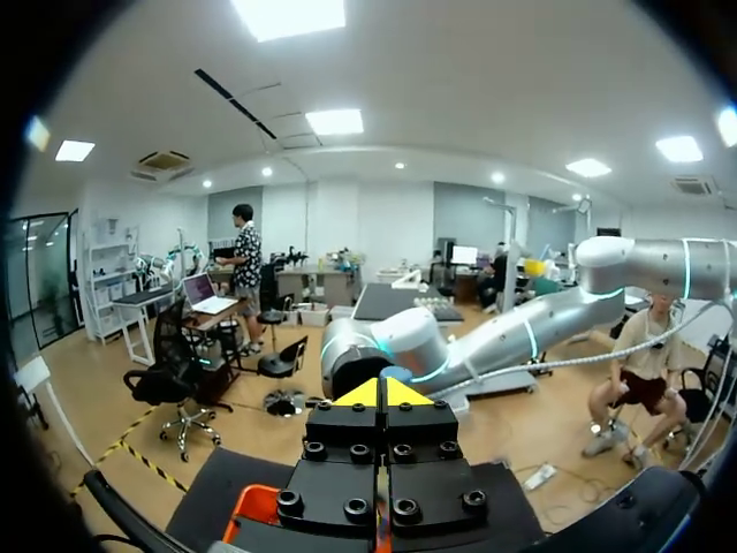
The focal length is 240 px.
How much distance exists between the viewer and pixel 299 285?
11.409 ft

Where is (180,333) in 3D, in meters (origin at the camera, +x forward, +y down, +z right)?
(1.148, 0.290, -1.271)

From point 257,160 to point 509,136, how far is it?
3529 millimetres

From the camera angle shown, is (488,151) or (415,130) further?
(488,151)

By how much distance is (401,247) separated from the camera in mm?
4861

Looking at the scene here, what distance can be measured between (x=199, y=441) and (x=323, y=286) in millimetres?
2802

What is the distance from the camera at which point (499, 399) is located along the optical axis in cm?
171.2

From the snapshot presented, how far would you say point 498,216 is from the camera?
484.1 cm

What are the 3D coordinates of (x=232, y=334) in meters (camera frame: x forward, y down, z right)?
(1.967, 0.440, -1.392)

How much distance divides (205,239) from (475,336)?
6497 millimetres

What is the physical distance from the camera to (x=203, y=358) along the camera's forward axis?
69.88 inches

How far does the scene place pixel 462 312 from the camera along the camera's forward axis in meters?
4.224

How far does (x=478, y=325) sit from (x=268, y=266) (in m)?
3.435

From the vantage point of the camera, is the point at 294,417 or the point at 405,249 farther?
the point at 405,249

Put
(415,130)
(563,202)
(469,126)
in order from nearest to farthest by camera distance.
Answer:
1. (469,126)
2. (415,130)
3. (563,202)

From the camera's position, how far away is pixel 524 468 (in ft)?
3.177

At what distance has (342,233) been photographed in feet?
14.900

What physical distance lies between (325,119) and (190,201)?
13.984 feet

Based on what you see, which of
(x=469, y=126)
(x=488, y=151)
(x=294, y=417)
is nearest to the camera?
(x=294, y=417)

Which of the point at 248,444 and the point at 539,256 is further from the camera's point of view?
the point at 539,256

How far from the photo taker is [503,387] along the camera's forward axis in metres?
1.721

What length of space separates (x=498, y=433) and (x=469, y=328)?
7.143 feet

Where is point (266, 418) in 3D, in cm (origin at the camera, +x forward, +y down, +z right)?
(147.5, 96.5, -83.7)
